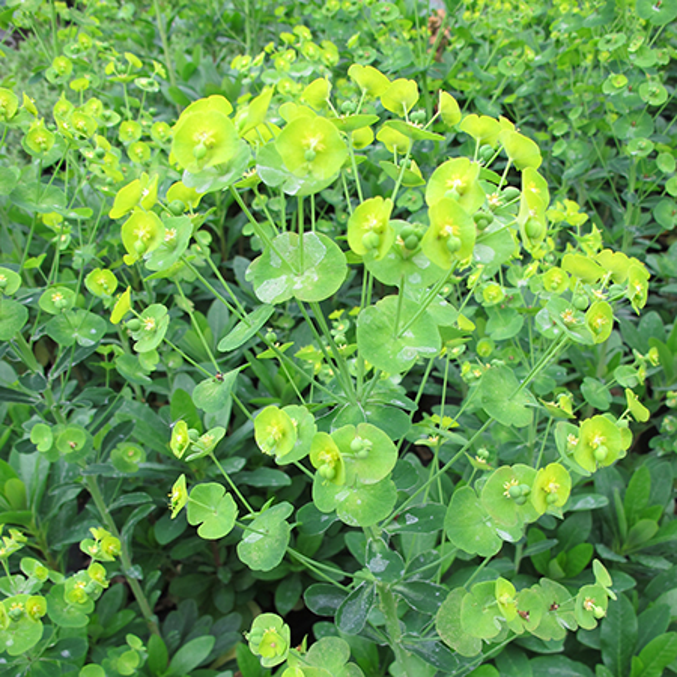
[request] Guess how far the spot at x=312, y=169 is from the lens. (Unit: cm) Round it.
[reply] Looks like 17 cm.
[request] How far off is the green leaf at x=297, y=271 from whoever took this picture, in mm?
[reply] Estimated at 190 mm.
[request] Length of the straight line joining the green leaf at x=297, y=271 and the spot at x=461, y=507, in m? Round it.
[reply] roughly 0.07 m
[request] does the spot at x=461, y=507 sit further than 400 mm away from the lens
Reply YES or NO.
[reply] NO
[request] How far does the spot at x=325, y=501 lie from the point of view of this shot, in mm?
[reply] It's about 186 mm away.
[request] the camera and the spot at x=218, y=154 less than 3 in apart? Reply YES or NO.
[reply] NO
